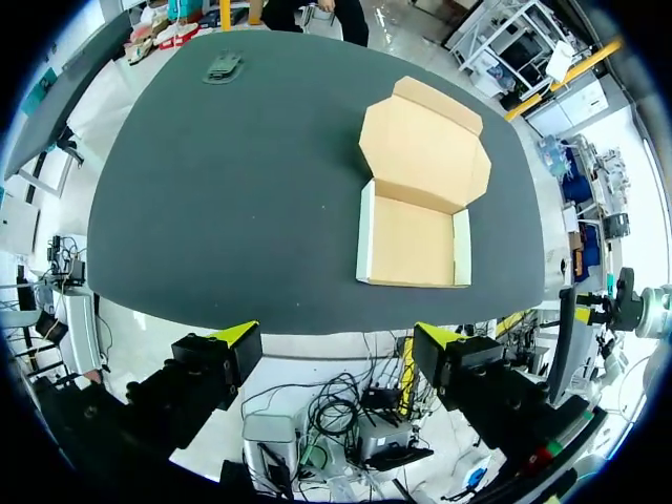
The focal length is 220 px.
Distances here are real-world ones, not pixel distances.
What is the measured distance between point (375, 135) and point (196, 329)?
43.81 inches

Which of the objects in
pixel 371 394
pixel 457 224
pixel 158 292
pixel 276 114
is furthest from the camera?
pixel 371 394

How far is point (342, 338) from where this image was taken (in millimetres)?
1013

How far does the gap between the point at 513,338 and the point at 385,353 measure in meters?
1.240

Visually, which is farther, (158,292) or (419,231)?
(419,231)

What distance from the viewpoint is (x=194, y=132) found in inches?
11.20

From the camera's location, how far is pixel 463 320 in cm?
36.3

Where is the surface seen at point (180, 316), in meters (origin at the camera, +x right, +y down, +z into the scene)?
(-0.226, 0.101, 0.247)

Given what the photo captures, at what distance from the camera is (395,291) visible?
1.095ft

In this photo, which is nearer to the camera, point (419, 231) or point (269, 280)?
point (269, 280)

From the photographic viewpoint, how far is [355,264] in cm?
32.3

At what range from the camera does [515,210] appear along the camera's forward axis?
0.463m

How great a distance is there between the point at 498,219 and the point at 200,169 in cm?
62.0

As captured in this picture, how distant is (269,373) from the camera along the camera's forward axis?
845 millimetres

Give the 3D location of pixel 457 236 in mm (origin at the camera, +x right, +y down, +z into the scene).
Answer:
(219, -17, 366)

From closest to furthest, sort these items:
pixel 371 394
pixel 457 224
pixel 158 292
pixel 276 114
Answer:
pixel 158 292, pixel 276 114, pixel 457 224, pixel 371 394

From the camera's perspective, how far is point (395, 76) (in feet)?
1.388

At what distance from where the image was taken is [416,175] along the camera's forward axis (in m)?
0.315

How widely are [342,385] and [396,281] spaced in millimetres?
843

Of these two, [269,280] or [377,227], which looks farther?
[377,227]

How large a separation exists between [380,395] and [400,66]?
4.425ft

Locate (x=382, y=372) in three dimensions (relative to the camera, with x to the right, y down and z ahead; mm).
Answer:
(226, 637, 973)

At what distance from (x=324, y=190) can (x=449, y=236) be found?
0.241 m
